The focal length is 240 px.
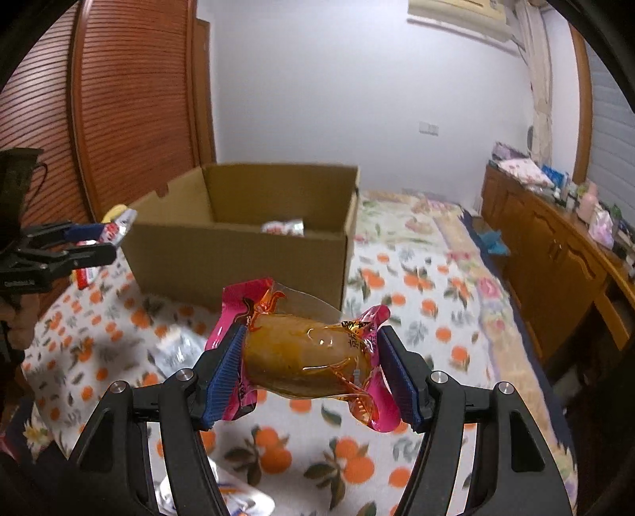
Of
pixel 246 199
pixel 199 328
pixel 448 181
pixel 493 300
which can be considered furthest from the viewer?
pixel 448 181

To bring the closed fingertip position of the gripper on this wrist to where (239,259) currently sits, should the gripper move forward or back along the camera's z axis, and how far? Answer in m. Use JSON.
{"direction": "forward", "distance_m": 0.090}

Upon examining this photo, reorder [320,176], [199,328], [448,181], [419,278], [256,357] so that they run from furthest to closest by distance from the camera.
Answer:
[448,181] → [320,176] → [419,278] → [199,328] → [256,357]

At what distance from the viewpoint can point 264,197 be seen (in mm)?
428

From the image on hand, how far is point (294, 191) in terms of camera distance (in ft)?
1.346

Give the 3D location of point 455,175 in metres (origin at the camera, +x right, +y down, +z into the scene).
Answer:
(1.260, -0.763, 1.761)

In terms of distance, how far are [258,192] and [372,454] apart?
16.61 inches

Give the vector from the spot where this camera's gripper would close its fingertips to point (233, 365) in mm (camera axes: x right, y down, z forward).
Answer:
(-31, 3, -44)

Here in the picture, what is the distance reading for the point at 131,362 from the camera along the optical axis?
8.20 inches

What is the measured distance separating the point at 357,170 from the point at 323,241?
22.9 centimetres

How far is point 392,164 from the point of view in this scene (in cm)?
186.7

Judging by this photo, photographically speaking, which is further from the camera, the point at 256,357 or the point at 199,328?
the point at 199,328

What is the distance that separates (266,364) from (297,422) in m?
0.131

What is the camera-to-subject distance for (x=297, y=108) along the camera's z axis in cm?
175.0

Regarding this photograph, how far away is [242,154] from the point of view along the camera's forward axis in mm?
2091

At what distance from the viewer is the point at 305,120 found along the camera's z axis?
1805mm

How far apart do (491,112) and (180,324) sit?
2380 mm

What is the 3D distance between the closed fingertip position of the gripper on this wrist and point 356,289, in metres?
0.196

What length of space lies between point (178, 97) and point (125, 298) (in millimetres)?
1143

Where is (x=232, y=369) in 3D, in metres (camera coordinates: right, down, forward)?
(-0.030, 0.041, 0.085)

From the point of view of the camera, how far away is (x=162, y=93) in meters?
0.780

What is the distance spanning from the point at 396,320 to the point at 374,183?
6.408ft

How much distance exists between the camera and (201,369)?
0.240 feet

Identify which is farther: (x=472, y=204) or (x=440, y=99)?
(x=472, y=204)

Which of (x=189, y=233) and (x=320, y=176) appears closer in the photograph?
(x=189, y=233)

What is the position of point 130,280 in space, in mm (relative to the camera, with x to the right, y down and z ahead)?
(-302, 28, 327)

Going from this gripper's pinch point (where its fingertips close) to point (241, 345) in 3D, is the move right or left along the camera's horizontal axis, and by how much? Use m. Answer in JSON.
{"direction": "left", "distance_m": 0.030}
